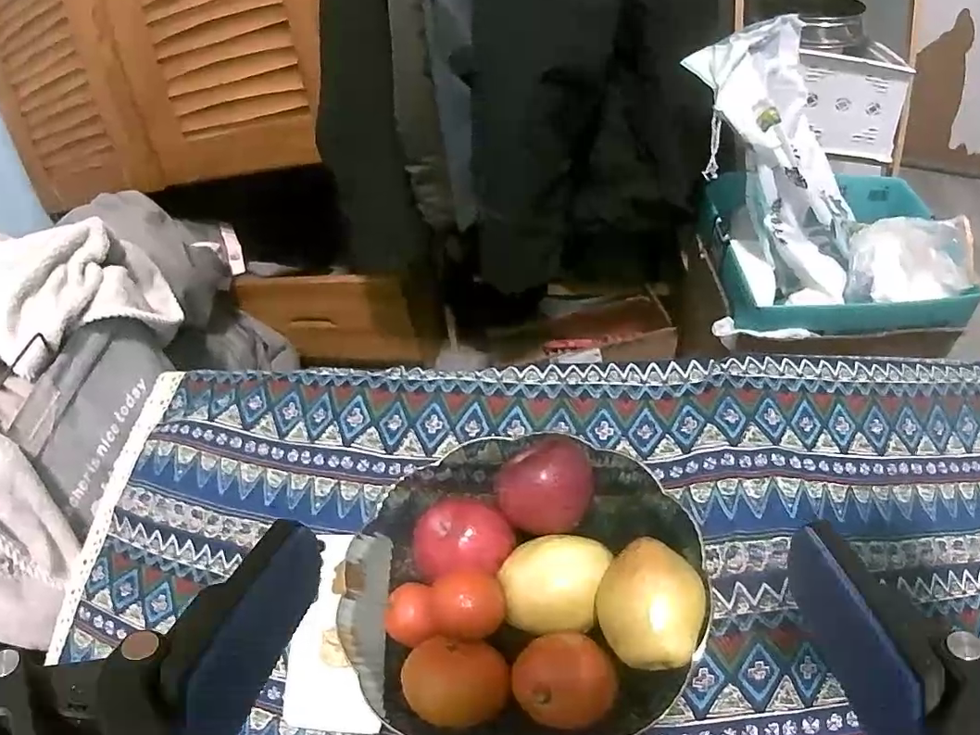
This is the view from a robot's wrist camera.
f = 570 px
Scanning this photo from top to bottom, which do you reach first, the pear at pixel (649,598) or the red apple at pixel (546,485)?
the red apple
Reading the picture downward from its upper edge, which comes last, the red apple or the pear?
the pear
